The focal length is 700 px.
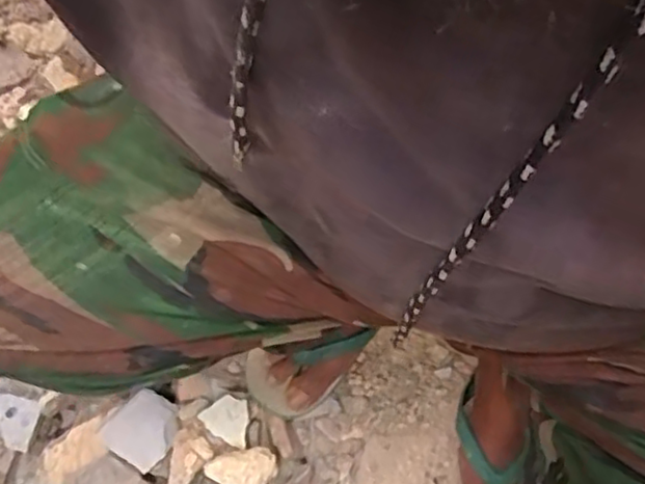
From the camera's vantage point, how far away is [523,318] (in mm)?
351

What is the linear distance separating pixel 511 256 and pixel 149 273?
0.230m

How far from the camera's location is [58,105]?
16.96 inches

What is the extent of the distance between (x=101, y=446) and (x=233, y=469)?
16.3 cm

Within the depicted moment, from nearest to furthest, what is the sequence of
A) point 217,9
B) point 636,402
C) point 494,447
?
point 217,9 → point 636,402 → point 494,447

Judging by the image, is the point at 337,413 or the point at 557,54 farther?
the point at 337,413

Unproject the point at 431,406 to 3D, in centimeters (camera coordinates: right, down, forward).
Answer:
(12.1, 18.2, 76.1)

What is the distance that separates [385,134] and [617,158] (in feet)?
0.285

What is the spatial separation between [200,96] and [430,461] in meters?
0.535

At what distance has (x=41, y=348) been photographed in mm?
420

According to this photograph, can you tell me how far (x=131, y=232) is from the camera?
42.7 centimetres

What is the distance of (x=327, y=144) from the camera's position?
0.285m

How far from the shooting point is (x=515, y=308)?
1.129ft

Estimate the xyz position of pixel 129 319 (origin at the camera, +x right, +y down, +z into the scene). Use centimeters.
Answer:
(-11.7, 4.7, 43.1)

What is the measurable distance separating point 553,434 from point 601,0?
474 millimetres

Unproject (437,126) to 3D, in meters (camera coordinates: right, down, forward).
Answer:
(0.044, -0.044, 0.269)

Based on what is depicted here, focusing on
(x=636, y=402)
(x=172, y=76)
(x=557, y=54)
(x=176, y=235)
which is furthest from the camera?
(x=176, y=235)

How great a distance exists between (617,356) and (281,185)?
208mm

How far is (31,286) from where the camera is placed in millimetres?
415

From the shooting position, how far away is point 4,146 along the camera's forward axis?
1.425 feet

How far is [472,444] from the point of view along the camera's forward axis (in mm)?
681

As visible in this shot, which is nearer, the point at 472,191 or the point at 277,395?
the point at 472,191

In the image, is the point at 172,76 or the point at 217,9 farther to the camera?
the point at 172,76
